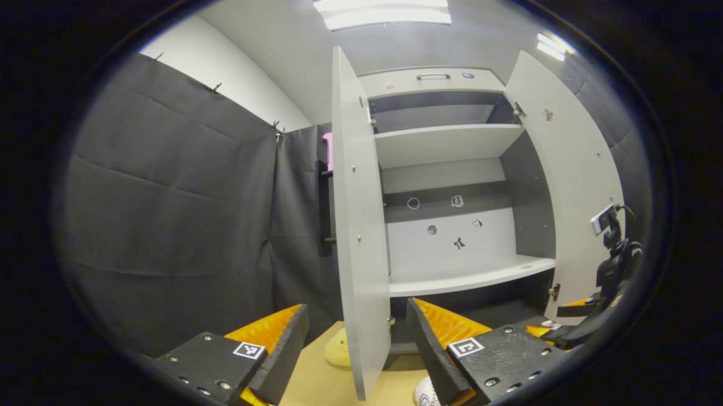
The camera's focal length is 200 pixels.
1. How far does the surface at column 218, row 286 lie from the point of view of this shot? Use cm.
69.0 cm.
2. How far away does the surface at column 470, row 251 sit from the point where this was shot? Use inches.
24.8 in.
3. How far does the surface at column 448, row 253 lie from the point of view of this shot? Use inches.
25.5 in.
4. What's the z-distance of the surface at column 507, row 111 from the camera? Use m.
0.504 m.
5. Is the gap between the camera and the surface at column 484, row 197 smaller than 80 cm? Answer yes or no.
Yes.
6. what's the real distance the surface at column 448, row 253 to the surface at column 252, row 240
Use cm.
90.1 cm.
